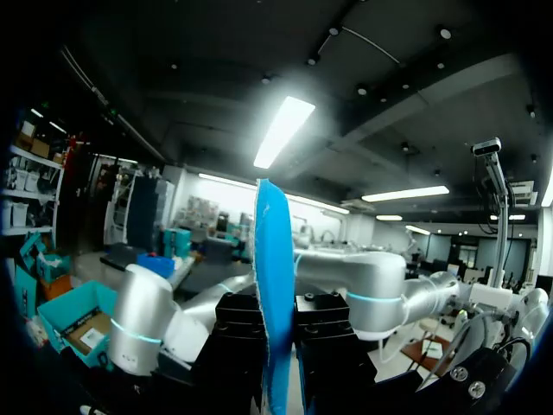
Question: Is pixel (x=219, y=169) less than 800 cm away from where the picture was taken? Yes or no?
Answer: Yes.

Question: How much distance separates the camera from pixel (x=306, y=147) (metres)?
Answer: 3.581 m.

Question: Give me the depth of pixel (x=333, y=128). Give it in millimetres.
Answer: 2619 mm.

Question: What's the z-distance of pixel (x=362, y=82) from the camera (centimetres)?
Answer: 161.6 cm.

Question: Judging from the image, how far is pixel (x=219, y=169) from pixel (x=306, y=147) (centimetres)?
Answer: 249.6 cm.

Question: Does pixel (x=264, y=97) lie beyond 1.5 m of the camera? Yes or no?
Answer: Yes.

